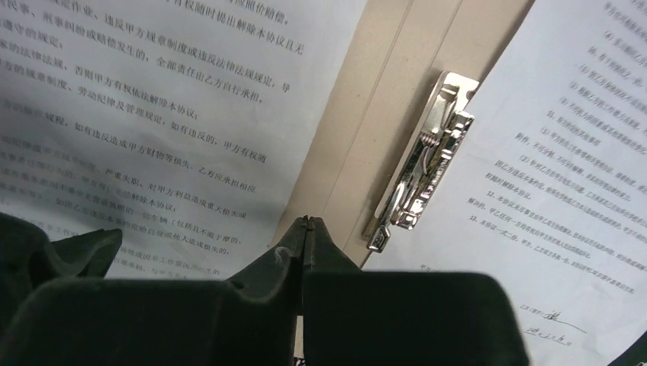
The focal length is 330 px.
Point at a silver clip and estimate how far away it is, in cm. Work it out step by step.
Location: (445, 121)
Endpoints: (380, 252), (465, 78)
Apparent size = √((465 - 380)² + (252 - 78)²) = 194 px
Real size ≈ 10.0 cm
Depth = focal length · real size / apparent size = 330 · 10.0 / 194 = 17.0 cm
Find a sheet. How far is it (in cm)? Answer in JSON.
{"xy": [165, 93], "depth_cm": 15.0}
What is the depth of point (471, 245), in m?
0.20
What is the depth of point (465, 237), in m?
0.19
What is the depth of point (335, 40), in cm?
14.6
